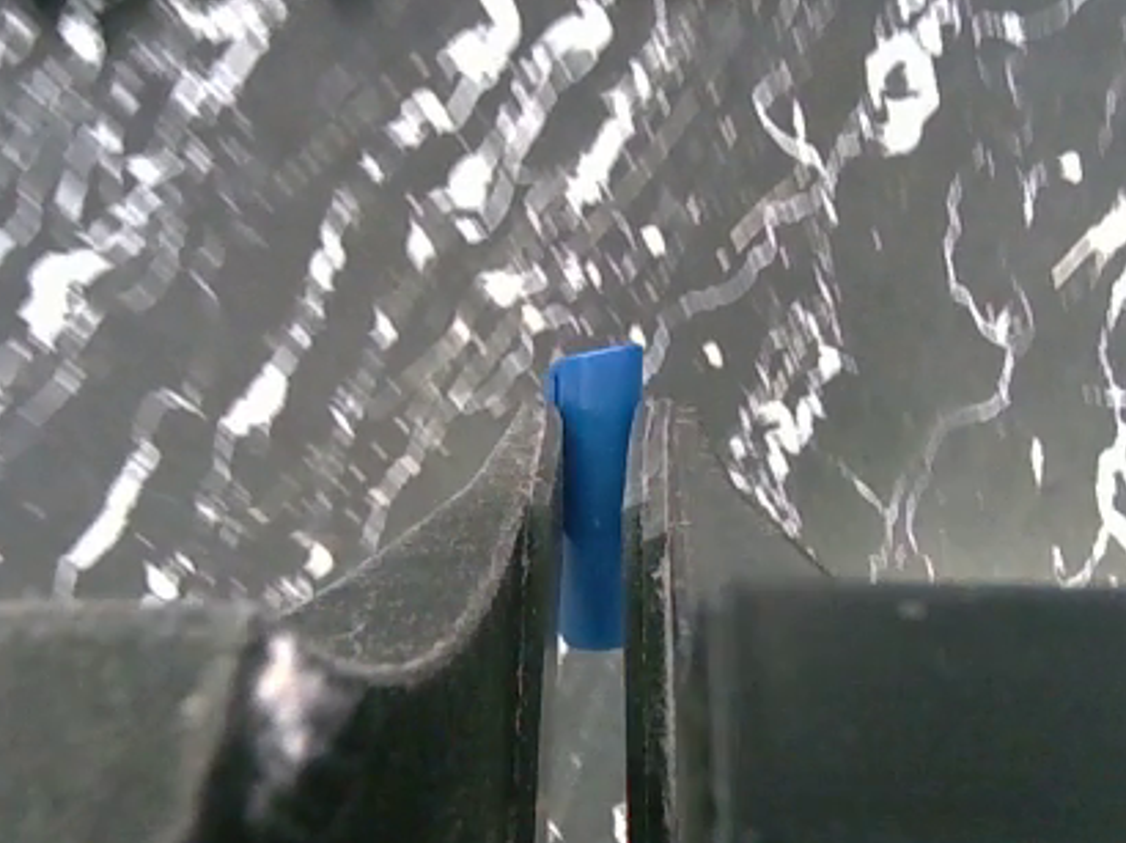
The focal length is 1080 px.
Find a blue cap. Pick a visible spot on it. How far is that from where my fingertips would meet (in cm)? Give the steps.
Where the fingertips would meet: at (607, 423), depth ~ 14.9 cm
Blue cap: at (594, 388), depth ~ 14.5 cm
Ahead = object depth - fingertip depth = 14.5 - 14.9 = -0.4 cm
Right of the fingertips ~ -0.2 cm
Down from the fingertips ~ -0.5 cm
Distance = sqrt(ahead**2 + right**2 + down**2) = sqrt((-0.4)**2 + (-0.2)**2 + (-0.5)**2) = 0.7 cm
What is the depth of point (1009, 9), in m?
0.367
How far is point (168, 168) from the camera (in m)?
0.455
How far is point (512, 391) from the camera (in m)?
0.361
